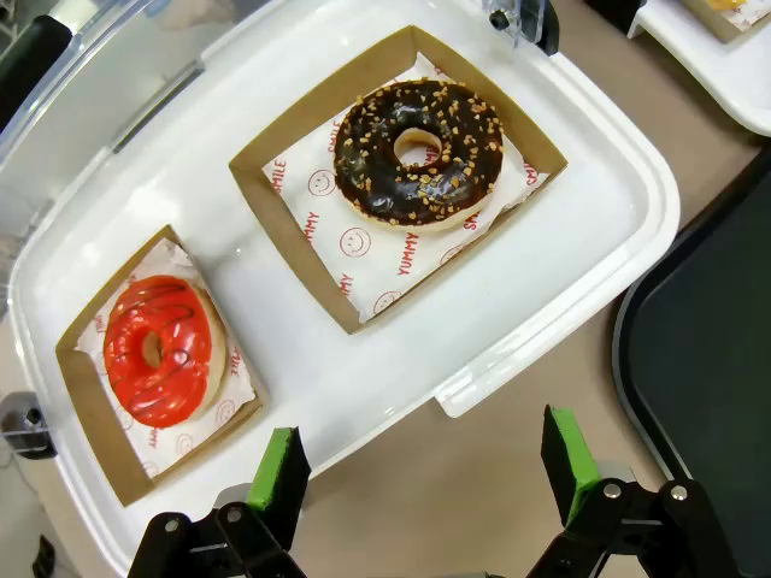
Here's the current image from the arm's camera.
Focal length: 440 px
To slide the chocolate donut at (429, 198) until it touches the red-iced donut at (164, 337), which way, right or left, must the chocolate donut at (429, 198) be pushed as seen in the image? left
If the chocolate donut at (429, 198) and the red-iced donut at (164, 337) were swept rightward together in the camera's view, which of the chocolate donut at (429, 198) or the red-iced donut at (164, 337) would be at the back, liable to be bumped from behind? the red-iced donut
